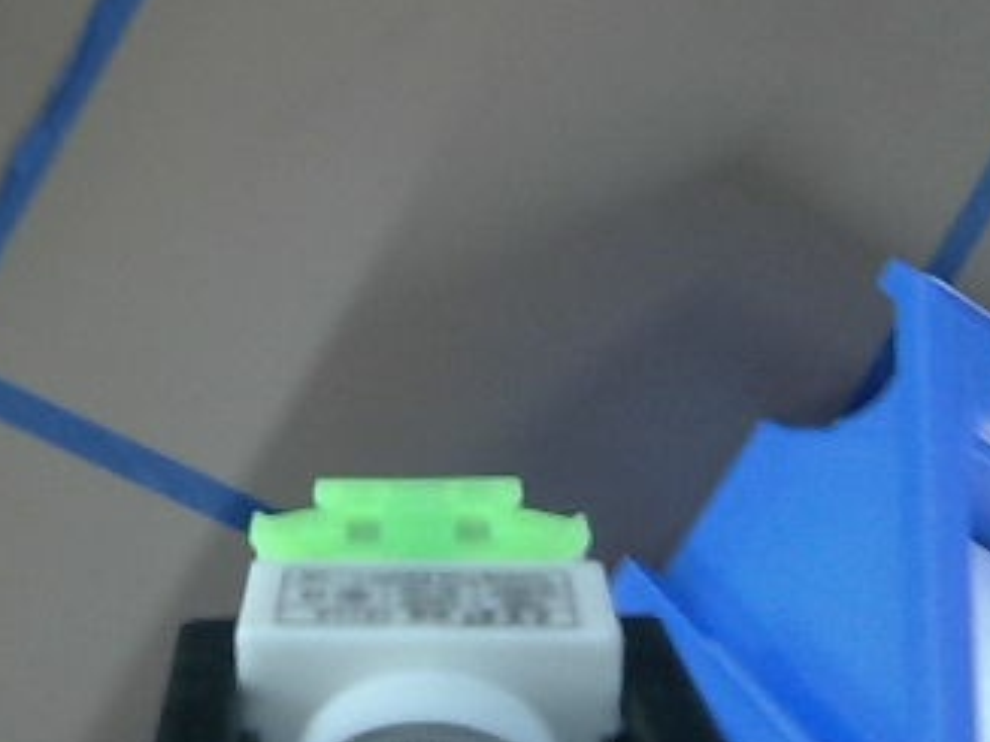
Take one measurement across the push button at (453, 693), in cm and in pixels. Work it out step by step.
Physical size: about 3.9 cm
Edge pixels: (237, 693), (622, 693)
Apparent size = 622 - 237 = 385 px
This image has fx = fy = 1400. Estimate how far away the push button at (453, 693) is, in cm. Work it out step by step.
Distance = focal length * physical size / apparent size = 1400 * 3.9 / 385 = 14.2 cm
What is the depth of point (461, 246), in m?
0.361
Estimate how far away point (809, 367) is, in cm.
38.7
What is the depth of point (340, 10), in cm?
34.4
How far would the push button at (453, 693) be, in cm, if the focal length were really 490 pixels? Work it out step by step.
Distance = focal length * physical size / apparent size = 490 * 3.9 / 385 = 5.0 cm
